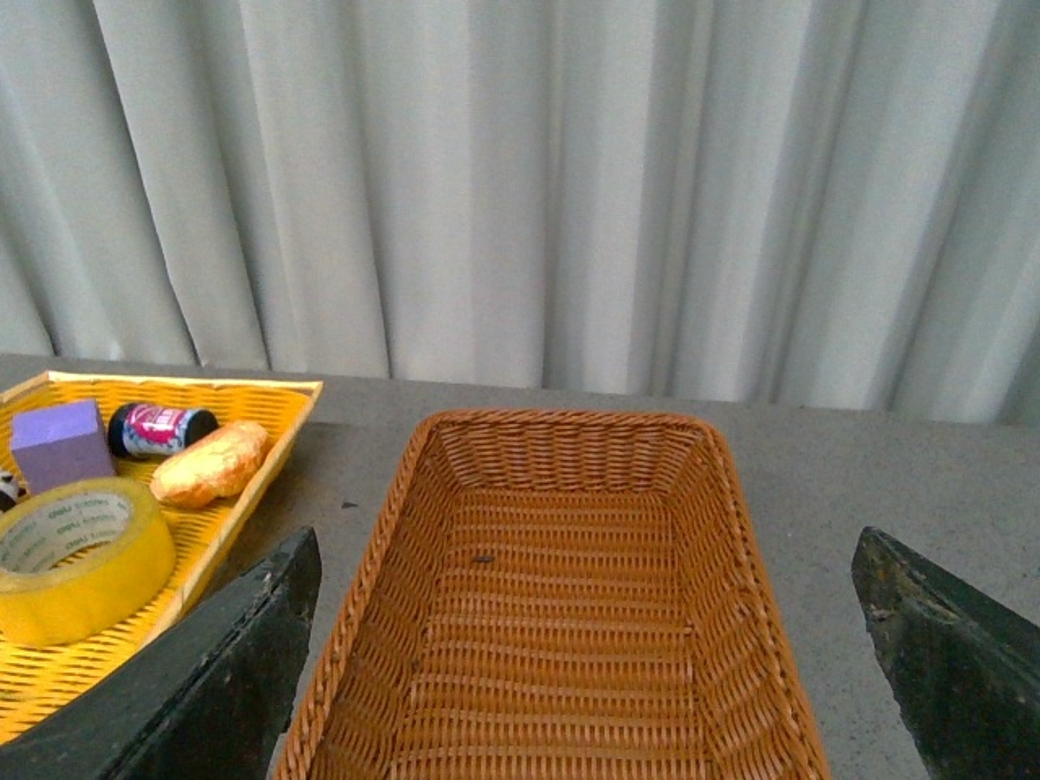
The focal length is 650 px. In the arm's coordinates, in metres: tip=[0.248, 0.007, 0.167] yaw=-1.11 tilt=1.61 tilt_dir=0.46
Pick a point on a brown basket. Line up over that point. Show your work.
Brown basket: pixel (558, 613)
Going straight down, the gripper lands: below the picture
Offset right in the picture: about 0.009 m
Offset up in the picture: about 0.232 m
Picture right, in the arm's axes = (cos(yaw), sin(yaw)) = (cos(-1.11), sin(-1.11)) = (0.445, -0.896)
Picture up, in the arm's axes = (-sin(yaw), cos(yaw)) = (0.896, 0.445)
Move = offset right * picture right + offset up * picture up = 0.009 * (0.445, -0.896) + 0.232 * (0.896, 0.445) = (0.212, 0.095) m
New position = tip + move = (0.248, 0.007) + (0.212, 0.095) = (0.460, 0.102) m
Length of the move = sqrt(0.212^2 + 0.095^2) = 0.232 m
Lined up to begin with (within 0.02 m)? 0.232 >= 0.02, so no
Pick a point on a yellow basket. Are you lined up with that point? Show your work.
Yellow basket: pixel (41, 681)
Going straight down, the gripper lands: below the picture
Offset right in the picture: about -0.309 m
Offset up in the picture: about 0.187 m
Picture right, in the arm's axes = (cos(yaw), sin(yaw)) = (cos(-1.11), sin(-1.11)) = (0.445, -0.896)
Picture up, in the arm's axes = (-sin(yaw), cos(yaw)) = (0.896, 0.445)
Move = offset right * picture right + offset up * picture up = -0.309 * (0.445, -0.896) + 0.187 * (0.896, 0.445) = (0.030, 0.360) m
New position = tip + move = (0.248, 0.007) + (0.030, 0.360) = (0.278, 0.367) m
Length of the move = sqrt(0.030^2 + 0.360^2) = 0.361 m
Lined up (within 0.02 m)? 0.361 >= 0.02, so no
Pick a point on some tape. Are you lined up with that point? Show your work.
Tape: pixel (52, 605)
Going straight down, the gripper lands: below the picture
Offset right in the picture: about -0.307 m
Offset up in the picture: about 0.215 m
Picture right, in the arm's axes = (cos(yaw), sin(yaw)) = (cos(-1.11), sin(-1.11)) = (0.445, -0.896)
Picture up, in the arm's axes = (-sin(yaw), cos(yaw)) = (0.896, 0.445)
Move = offset right * picture right + offset up * picture up = -0.307 * (0.445, -0.896) + 0.215 * (0.896, 0.445) = (0.056, 0.371) m
New position = tip + move = (0.248, 0.007) + (0.056, 0.371) = (0.304, 0.378) m
Length of the move = sqrt(0.056^2 + 0.371^2) = 0.375 m
Lined up (within 0.02 m)? 0.375 >= 0.02, so no
